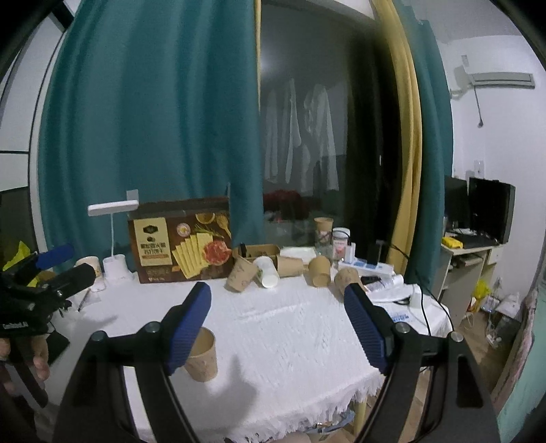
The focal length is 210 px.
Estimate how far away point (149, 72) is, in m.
0.485
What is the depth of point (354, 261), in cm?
69.7
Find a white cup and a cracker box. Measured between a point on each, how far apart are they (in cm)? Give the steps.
White cup: pixel (268, 276), depth ≈ 59.5 cm
Cracker box: pixel (181, 240), depth ≈ 59.5 cm
Gap across the image ≈ 28.7 cm
Depth gap = 59.5 - 59.5 = 0.0 cm
Distance = sqrt(gap across the image^2 + depth gap^2) = sqrt(28.7^2 + 0.0^2) = 28.7 cm
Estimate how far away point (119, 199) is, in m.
0.588
